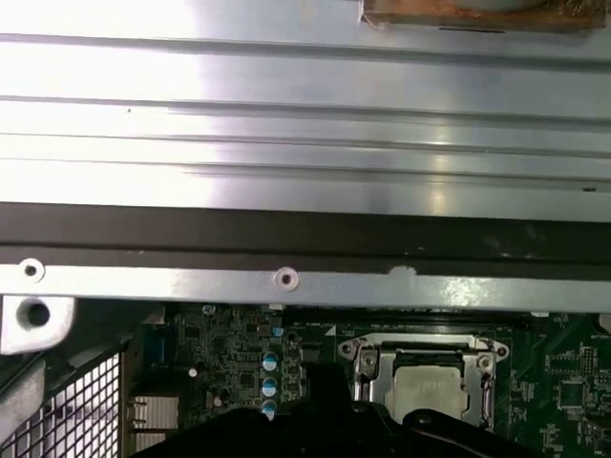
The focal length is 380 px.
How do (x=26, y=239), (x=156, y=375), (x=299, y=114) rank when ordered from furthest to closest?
(x=299, y=114)
(x=156, y=375)
(x=26, y=239)

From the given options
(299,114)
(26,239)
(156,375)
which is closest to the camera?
(26,239)

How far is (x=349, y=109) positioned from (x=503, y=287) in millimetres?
197

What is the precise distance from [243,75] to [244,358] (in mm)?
177

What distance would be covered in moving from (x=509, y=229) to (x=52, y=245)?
89 mm

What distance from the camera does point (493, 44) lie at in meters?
0.249

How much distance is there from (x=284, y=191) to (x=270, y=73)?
0.077 m

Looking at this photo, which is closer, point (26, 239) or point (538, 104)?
point (26, 239)

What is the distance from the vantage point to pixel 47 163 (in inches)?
9.49

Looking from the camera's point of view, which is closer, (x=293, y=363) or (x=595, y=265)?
(x=595, y=265)

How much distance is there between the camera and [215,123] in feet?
0.812

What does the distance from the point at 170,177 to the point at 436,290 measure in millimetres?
212

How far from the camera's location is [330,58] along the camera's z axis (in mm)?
247

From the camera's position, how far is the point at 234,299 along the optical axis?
0.074 metres

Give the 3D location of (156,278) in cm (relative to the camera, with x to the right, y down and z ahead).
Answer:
(-2.9, 0.9, 7.4)

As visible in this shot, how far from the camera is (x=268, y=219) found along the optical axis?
0.239ft

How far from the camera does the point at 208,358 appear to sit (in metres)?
0.223

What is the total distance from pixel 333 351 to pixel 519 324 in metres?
0.111

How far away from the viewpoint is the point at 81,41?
0.241 metres

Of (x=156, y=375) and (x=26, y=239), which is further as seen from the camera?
(x=156, y=375)

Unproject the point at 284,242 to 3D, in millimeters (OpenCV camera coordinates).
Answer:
(-4, 2, 73)

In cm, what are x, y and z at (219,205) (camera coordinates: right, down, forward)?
(-5.6, -1.8, 25.1)

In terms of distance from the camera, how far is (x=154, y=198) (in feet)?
0.808
